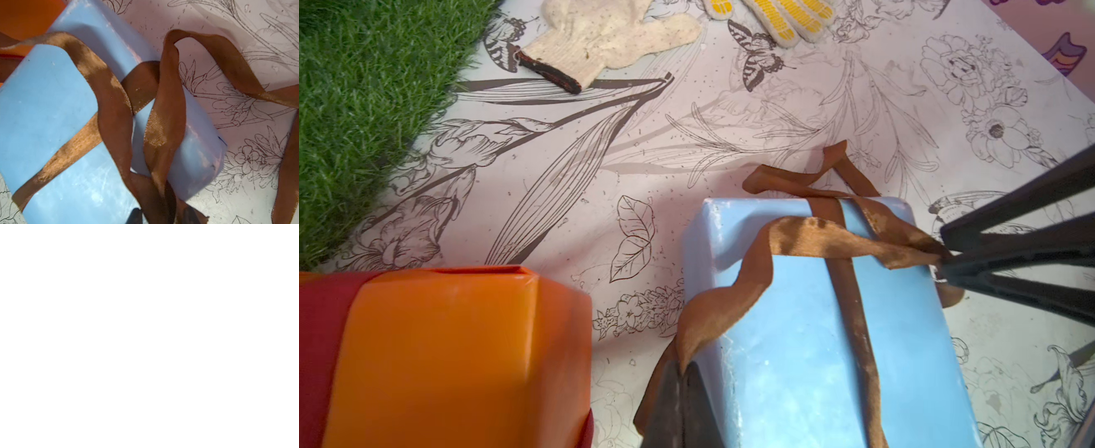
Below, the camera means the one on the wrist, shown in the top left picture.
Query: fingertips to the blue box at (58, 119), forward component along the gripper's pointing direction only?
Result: 4.4 cm
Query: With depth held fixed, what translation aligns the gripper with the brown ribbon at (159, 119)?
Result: left 0.2 cm, up 4.0 cm
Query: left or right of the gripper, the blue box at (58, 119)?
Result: left
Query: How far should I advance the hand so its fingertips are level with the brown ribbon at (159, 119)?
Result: 2.3 cm
